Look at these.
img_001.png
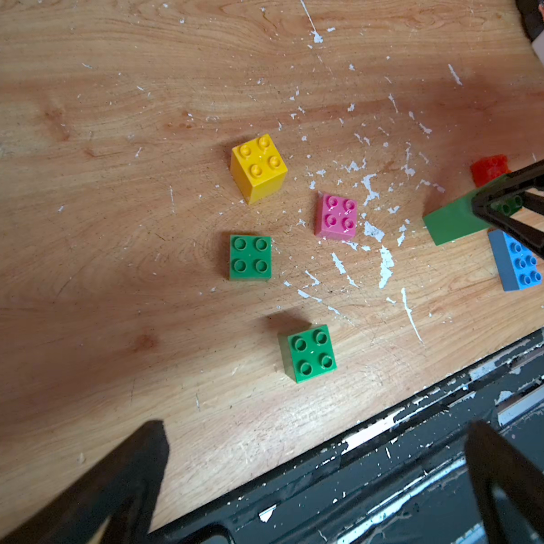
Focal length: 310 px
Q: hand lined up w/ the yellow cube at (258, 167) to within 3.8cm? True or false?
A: False.
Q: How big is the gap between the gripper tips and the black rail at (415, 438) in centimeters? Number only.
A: 22.0
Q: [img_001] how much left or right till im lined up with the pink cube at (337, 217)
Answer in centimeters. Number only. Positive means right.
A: 2.1
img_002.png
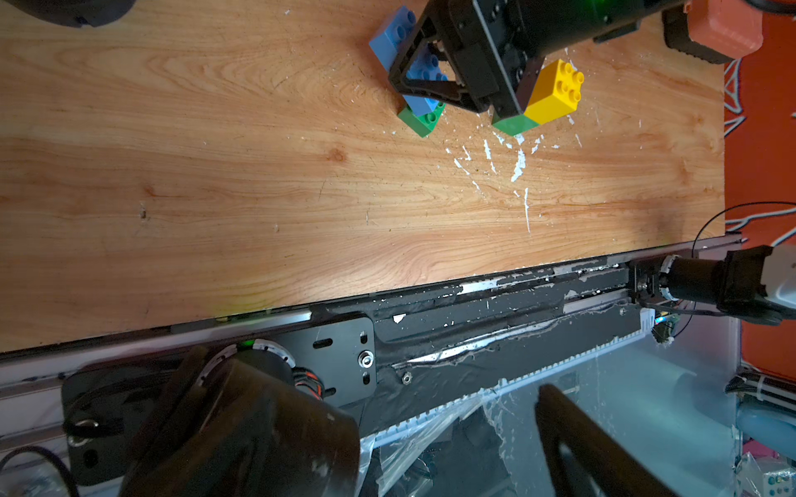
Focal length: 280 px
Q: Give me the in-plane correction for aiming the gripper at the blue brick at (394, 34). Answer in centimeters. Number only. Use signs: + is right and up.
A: [-0.6, 12.4]
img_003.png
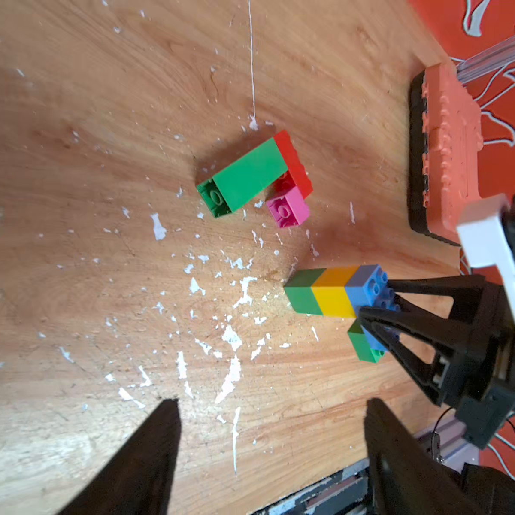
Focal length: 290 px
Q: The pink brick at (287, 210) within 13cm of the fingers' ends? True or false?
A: False.
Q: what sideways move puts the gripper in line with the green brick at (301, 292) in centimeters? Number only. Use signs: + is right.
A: 3.1
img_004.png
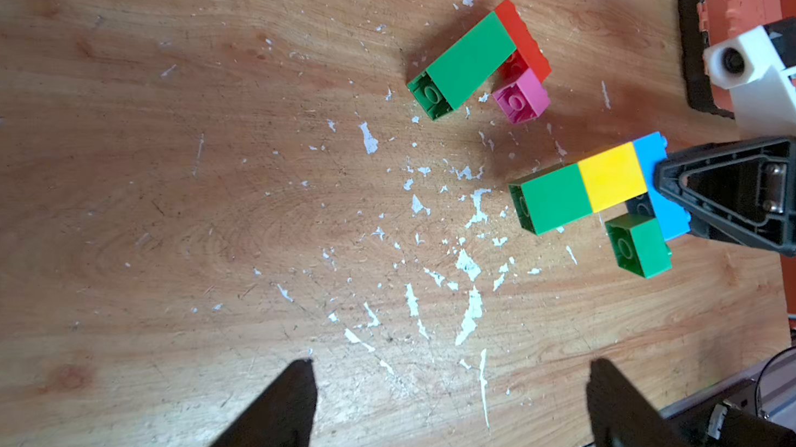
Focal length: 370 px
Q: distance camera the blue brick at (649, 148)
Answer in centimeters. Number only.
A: 23.4
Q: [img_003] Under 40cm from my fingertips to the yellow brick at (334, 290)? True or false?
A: True.
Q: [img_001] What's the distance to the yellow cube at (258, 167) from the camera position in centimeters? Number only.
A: 22.6
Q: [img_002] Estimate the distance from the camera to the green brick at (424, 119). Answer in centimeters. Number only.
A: 24.7
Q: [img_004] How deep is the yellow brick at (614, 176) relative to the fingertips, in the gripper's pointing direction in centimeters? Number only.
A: 14.0
